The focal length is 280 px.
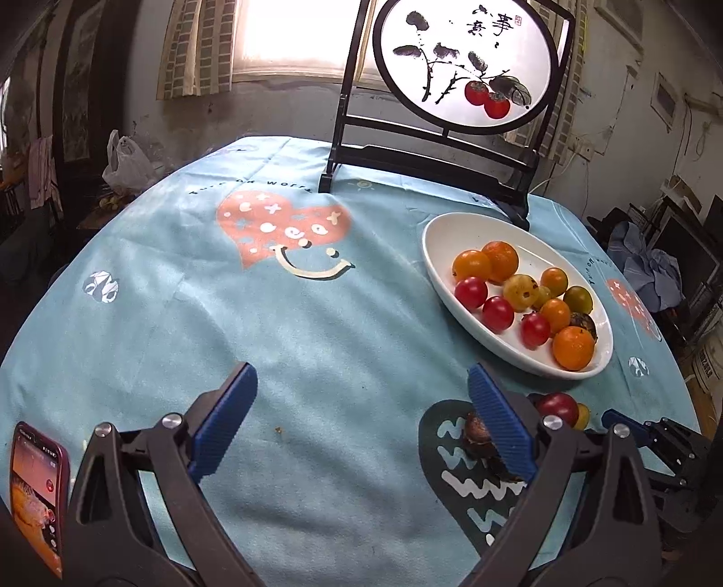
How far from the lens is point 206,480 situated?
0.11 m

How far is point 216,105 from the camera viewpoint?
0.85 m

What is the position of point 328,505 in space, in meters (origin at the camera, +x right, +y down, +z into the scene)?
(-0.018, 0.119, 0.116)

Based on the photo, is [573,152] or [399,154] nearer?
[399,154]

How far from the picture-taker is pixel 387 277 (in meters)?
0.26

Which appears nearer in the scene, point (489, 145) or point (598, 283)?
point (598, 283)

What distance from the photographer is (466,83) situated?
0.33 meters

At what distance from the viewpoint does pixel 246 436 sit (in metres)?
0.14

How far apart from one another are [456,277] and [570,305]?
156mm

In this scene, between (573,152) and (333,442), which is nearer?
(333,442)

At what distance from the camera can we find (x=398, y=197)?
393 millimetres

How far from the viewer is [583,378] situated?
0.546ft

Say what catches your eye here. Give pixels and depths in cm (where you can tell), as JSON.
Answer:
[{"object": "light blue tablecloth", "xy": [316, 325], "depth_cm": 20.6}, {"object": "loose fruits", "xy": [558, 406], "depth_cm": 14.6}, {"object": "phone", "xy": [38, 492]}]

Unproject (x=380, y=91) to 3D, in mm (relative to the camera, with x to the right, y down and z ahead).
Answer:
(71, -716, 840)

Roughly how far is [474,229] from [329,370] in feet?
0.89

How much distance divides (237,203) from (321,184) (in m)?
0.14

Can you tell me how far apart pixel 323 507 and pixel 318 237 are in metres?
0.25

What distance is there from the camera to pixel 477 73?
1.017 ft
